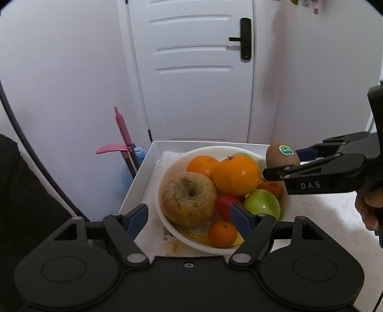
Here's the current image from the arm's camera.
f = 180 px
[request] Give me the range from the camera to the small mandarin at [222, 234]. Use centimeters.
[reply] 19.6
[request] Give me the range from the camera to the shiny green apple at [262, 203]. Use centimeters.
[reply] 20.0
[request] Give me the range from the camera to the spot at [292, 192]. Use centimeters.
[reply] 15.6
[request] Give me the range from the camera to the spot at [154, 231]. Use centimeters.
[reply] 23.5
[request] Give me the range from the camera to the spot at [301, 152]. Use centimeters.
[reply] 21.8
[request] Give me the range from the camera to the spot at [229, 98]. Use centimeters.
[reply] 111.5
